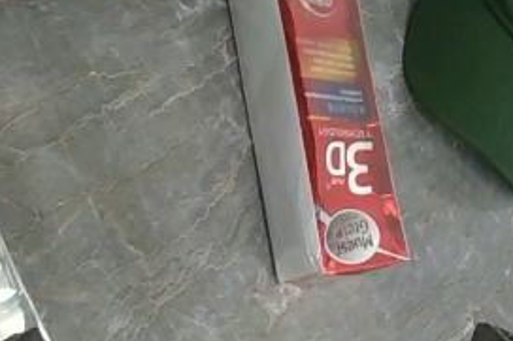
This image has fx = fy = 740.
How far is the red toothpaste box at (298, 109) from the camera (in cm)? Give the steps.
Real size ≈ 6.6 cm
Edge pixels: (249, 119), (373, 95)
Size in the image = sqrt((373 - 249)^2 + (119 - 95)^2) = 126 px
Depth = focal length * real size / size in the image = 740 * 6.6 / 126 = 38.8 cm
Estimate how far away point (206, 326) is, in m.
0.350
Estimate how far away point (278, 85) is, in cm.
35.9
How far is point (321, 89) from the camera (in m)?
0.361
